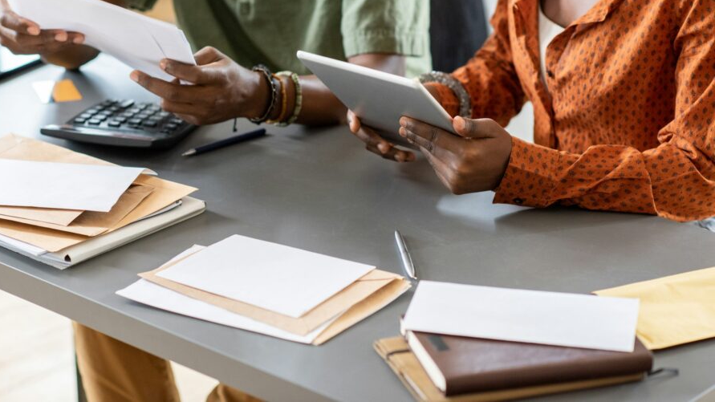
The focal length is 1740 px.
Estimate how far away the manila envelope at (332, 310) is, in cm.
168.5
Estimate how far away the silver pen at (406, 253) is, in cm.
178.0
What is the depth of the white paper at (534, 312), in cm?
161.5
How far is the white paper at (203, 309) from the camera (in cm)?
168.3
